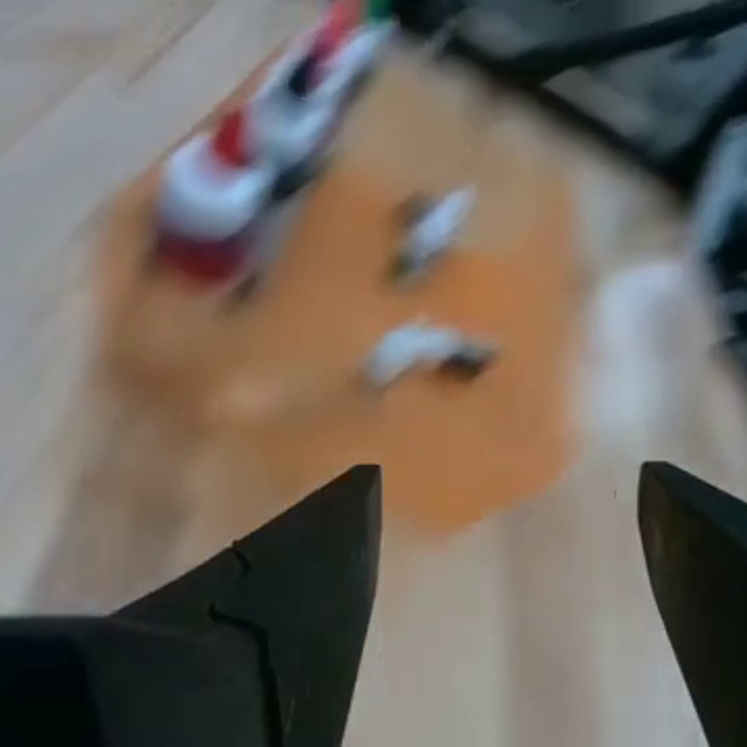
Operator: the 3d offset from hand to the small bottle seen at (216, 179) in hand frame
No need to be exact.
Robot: 82mm to the left / 43mm up / 112mm forward
